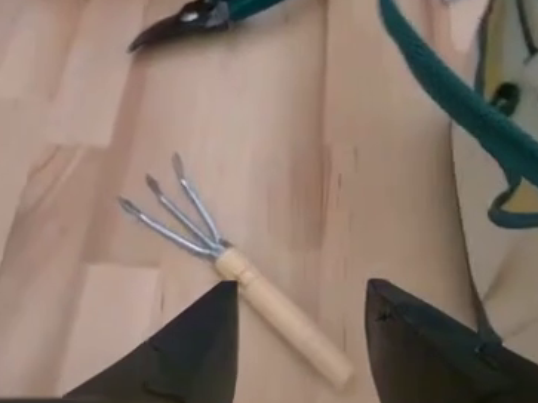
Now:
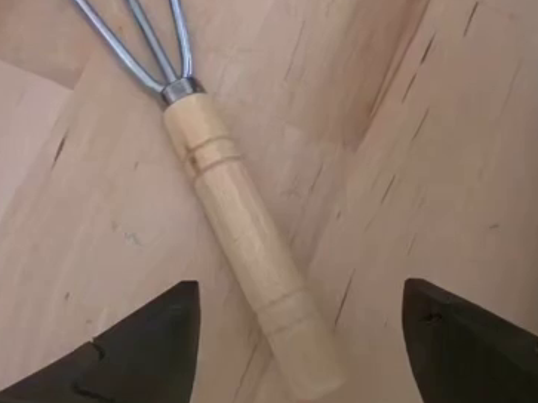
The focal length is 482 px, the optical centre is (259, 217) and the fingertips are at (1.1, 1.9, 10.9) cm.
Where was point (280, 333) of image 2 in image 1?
[315, 356]
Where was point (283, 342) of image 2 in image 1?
[318, 358]
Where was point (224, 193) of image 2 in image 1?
[261, 294]
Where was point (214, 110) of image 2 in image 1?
[241, 254]
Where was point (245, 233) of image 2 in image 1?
[278, 309]
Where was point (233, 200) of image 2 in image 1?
[267, 296]
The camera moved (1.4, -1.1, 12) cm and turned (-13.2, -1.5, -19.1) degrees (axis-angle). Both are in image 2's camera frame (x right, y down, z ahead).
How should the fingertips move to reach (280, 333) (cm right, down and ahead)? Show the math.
Match in image 1: (315, 356)
Lens distortion: small
With the camera's turn undone = (315, 356) rotated by (13.2, 1.5, 19.1) degrees = (296, 256)
Parallax in y = 256 − 333 = -77 px
Pixels from centre = 256 − 217 = 39 px
Depth = (focal length × move down − pixels from centre × move ahead) ÷ parallax = (482 × (-1.1) − 39 × 12) ÷ (-77) = (-530.2 − 468) ÷ (-77) = -998.2 ÷ (-77) = 13.0 cm
Right of the camera = (x − centre x) × depth ÷ focal length = (280 − 259) × 13.0 ÷ 482 = 0.6 cm
Down from the camera = (y − centre y) × depth ÷ focal length = (333 − 217) × 13.0 ÷ 482 = 3.1 cm
From the fingertips = (right, down, depth) − fingertips = (0.6, 3.1, 13.0) − (1.1, 1.9, 10.9) = (-0.5, 1.2, 2.1) cm
Between the fingers? no
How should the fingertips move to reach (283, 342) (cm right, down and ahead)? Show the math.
Match in image 1: (318, 358)
Lens distortion: small
With the camera's turn undone = (318, 358) rotated by (13.2, 1.5, 19.1) degrees = (298, 258)
Parallax in y = 258 − 342 = -84 px
Pixels from centre = 258 − 217 = 41 px
Depth = (focal length × move down − pixels from centre × move ahead) ÷ parallax = (482 × (-1.1) − 41 × 12) ÷ (-84) = (-530.2 − 492) ÷ (-84) = -1022.2 ÷ (-84) = 12.2 cm
Right of the camera = (x − centre x) × depth ÷ focal length = (283 − 259) × 12.2 ÷ 482 = 0.6 cm
Down from the camera = (y − centre y) × depth ÷ focal length = (342 − 217) × 12.2 ÷ 482 = 3.2 cm
From the fingertips = (right, down, depth) − fingertips = (0.6, 3.2, 12.2) − (1.1, 1.9, 10.9) = (-0.5, 1.3, 1.3) cm
Between the fingers? maybe
